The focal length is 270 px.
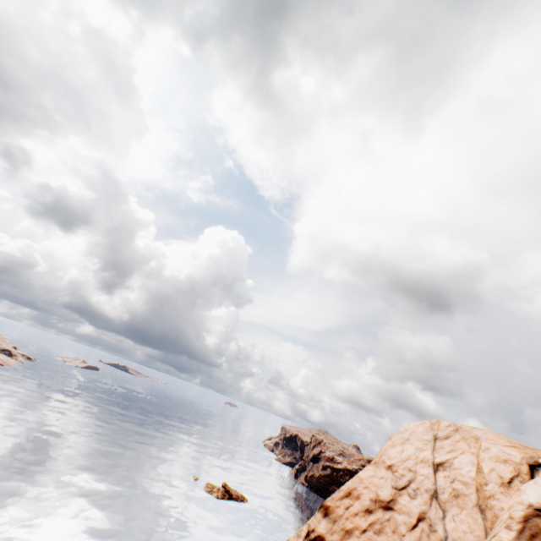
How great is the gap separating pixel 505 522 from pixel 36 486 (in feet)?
187

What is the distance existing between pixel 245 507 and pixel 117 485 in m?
27.4

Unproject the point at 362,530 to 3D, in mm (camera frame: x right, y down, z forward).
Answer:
(12058, 34173, 35562)

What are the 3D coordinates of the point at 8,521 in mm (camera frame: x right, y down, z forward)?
(-30980, 29779, 32031)

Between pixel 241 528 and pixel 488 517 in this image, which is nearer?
pixel 488 517

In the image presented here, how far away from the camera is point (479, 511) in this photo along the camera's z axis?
26766 mm

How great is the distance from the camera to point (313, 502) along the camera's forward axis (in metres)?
78.1

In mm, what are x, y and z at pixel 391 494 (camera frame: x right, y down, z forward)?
(16592, 30583, 37000)

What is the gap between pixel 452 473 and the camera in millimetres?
33000

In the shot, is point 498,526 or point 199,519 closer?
point 498,526

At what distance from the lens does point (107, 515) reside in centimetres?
3969

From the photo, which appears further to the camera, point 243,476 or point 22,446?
point 243,476

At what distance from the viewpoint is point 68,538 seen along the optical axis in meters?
32.7

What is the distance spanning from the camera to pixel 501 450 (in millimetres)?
28234

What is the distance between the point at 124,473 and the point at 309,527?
37.9m

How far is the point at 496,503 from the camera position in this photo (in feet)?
83.7

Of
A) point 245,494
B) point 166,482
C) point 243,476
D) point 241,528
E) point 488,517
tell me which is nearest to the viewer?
point 488,517

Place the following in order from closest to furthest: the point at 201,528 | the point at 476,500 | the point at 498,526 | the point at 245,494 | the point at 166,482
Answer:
the point at 498,526 → the point at 476,500 → the point at 201,528 → the point at 166,482 → the point at 245,494

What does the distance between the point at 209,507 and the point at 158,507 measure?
11.2 metres

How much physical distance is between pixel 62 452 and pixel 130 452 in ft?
53.6

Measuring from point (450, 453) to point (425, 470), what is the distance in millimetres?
3940

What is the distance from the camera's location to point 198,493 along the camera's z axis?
5741 centimetres

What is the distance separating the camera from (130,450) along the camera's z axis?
6744cm
